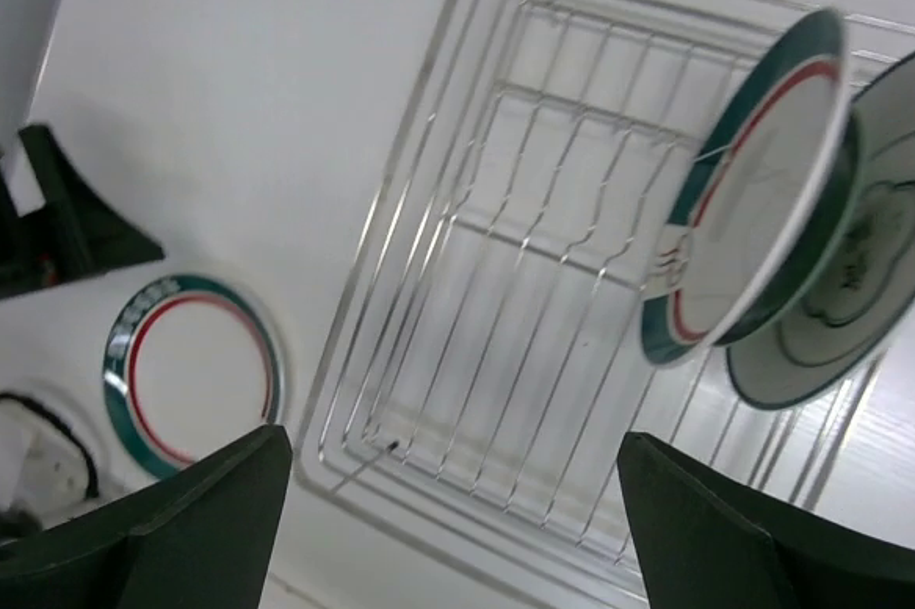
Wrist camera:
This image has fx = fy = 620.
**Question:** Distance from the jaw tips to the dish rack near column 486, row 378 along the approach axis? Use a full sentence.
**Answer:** Counting only the direction the gripper points, the dish rack is ahead of the jaw tips by 230 millimetres.

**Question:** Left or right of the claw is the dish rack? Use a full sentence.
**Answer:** To bring the tool in line with the dish rack, nudge it right.

